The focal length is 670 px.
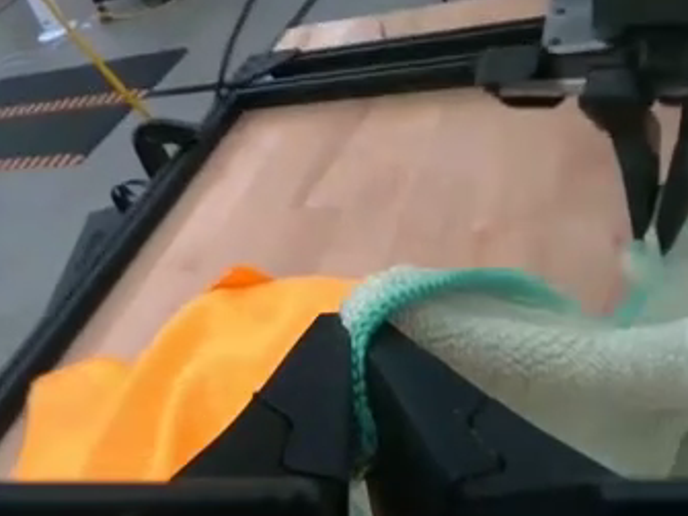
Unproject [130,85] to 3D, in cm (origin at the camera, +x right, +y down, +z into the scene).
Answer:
(-107.0, -86.3, 321.7)

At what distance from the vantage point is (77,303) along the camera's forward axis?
1.508 feet

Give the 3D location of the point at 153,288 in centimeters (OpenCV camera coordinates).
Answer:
(-13.8, 2.2, 47.2)

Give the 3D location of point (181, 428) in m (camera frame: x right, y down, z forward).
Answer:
(-0.081, 0.085, 0.328)

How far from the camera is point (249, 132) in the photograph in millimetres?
610

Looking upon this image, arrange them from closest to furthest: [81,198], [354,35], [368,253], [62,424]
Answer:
1. [62,424]
2. [368,253]
3. [354,35]
4. [81,198]

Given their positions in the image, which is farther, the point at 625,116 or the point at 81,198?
the point at 81,198

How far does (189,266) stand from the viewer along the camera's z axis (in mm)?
479

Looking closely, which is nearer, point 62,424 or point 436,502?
point 436,502

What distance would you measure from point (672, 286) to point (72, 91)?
3.514 meters

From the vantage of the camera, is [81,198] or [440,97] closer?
[440,97]

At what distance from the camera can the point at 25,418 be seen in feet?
1.328

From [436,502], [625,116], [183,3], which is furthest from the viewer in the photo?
[183,3]

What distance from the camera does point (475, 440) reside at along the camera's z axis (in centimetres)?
6.7

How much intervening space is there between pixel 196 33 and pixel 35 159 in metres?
1.185

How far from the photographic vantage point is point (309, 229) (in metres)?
0.474

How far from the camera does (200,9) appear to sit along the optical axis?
382.9 cm

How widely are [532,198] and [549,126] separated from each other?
82 millimetres

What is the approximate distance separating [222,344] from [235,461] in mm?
304

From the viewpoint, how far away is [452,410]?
7.4 centimetres

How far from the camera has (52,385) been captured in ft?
1.247

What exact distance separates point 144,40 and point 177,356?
12.245 feet

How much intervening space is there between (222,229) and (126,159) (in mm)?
2246
